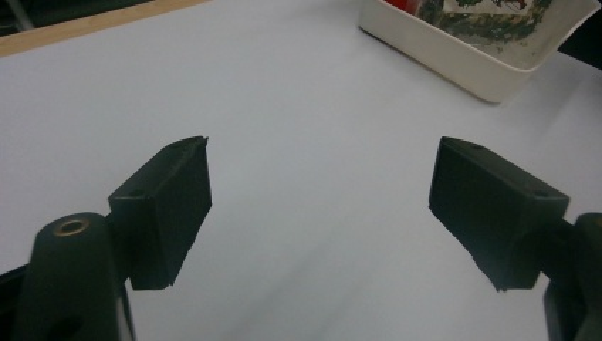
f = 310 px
> What's the z-distance of the surface at 138,81 from the camera?
[A] 599 millimeters [B] 147 millimeters [C] 297 millimeters [D] 1207 millimeters
[C] 297 millimeters
> How far away does the surface at 19,147 sit from the point where this was shot?
[A] 234 millimeters [B] 865 millimeters [C] 449 millimeters
[A] 234 millimeters
> What is the depth value of the surface at 54,134?
[A] 245 millimeters [B] 499 millimeters
[A] 245 millimeters
> Is the surface at 467,50 or the surface at 73,171 the nearer one?
[A] the surface at 73,171 [B] the surface at 467,50
[A] the surface at 73,171
> Which is closer to where the photo was taken from, the surface at 186,157 or the surface at 331,104?
[A] the surface at 186,157 [B] the surface at 331,104
[A] the surface at 186,157
